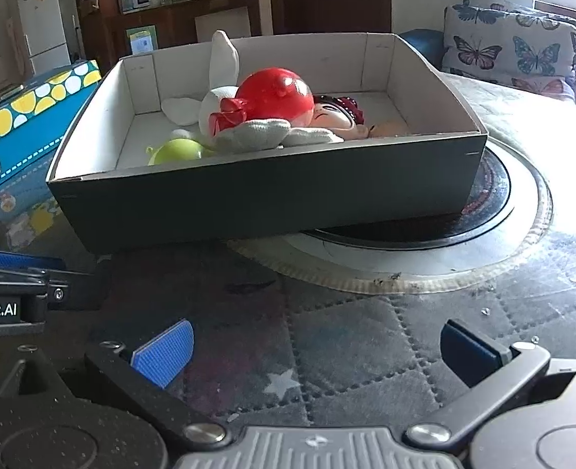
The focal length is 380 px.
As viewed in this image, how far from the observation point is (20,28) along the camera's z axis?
279.7cm

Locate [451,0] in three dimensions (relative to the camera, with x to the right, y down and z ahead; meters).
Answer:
(0.828, -1.231, 1.605)

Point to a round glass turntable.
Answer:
(497,233)

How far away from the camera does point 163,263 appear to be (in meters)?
0.244

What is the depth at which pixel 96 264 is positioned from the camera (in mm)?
254

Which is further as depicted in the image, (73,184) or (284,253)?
(284,253)

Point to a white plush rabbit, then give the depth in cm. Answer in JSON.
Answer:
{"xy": [224, 63], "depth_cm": 31.7}

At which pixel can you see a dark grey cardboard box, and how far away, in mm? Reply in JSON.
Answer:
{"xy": [266, 197], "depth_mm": 217}

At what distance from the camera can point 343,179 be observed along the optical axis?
0.215 metres

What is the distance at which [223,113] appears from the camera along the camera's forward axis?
0.191 meters

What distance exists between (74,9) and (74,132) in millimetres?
4810

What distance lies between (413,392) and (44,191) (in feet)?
1.292

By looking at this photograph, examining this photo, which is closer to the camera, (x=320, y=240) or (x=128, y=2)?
(x=320, y=240)

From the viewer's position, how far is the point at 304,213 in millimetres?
233

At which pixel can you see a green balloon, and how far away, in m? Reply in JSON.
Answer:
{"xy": [178, 150], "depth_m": 0.241}

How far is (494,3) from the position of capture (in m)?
1.328

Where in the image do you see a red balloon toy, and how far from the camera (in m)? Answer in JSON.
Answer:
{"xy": [276, 94], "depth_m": 0.200}

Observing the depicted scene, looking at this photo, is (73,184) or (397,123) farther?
(397,123)

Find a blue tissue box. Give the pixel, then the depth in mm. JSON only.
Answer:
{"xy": [29, 119], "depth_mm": 381}

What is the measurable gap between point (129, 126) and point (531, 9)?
1.978 m

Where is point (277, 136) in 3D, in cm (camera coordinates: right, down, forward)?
(-0.6, -5.1, 19.5)

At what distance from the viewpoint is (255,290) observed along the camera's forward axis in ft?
0.714

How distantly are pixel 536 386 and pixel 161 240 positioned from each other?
219mm
